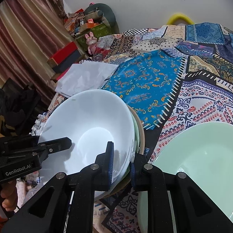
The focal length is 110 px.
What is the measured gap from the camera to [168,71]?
239mm

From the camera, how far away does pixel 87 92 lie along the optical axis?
15.0cm

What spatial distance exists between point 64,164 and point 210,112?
250 mm

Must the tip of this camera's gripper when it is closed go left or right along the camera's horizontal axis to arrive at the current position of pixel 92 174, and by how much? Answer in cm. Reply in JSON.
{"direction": "left", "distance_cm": 2.1}

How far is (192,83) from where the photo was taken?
7.37 inches

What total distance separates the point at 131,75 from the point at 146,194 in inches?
10.16

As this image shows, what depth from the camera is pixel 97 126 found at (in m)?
0.165

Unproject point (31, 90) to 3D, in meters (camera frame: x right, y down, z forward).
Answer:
(-0.914, -0.285, 0.914)

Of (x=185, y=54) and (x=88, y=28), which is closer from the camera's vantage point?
(x=185, y=54)

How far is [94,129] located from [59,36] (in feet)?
5.675

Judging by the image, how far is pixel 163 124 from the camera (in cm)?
17.3

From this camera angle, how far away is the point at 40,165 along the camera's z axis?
94 millimetres

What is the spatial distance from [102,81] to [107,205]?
1.722 feet

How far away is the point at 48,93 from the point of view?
4.472ft

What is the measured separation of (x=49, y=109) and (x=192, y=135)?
0.867 m

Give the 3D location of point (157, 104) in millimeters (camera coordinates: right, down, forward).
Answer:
(78, -23, 201)

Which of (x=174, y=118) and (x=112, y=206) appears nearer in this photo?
(x=112, y=206)

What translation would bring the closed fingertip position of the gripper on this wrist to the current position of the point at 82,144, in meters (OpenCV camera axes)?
(-0.057, 0.003, 0.033)

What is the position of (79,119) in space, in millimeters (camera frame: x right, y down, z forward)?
(-59, 4, 168)

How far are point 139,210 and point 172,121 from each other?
0.140 metres

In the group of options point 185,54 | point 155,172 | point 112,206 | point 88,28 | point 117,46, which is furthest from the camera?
point 88,28

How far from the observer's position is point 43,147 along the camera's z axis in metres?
0.118

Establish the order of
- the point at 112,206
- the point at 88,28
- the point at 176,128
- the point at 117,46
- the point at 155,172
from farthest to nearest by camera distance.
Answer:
the point at 88,28 > the point at 117,46 > the point at 176,128 > the point at 112,206 > the point at 155,172

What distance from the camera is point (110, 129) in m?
0.150

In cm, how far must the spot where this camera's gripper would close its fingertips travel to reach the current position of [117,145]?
0.5

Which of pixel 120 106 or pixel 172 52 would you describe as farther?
pixel 172 52

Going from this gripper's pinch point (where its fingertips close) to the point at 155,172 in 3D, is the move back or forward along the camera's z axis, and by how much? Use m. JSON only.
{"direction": "back", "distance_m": 0.060}
